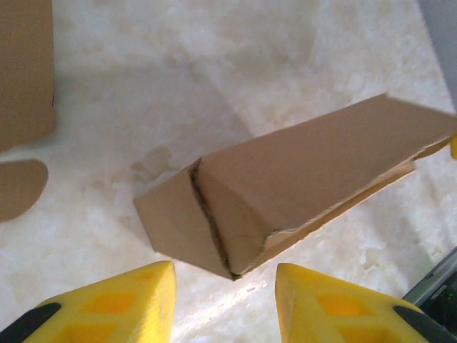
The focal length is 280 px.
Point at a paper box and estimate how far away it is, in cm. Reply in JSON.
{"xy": [324, 156], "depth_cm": 13.1}
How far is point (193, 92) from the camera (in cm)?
29.1
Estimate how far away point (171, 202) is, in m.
0.17
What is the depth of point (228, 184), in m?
0.12
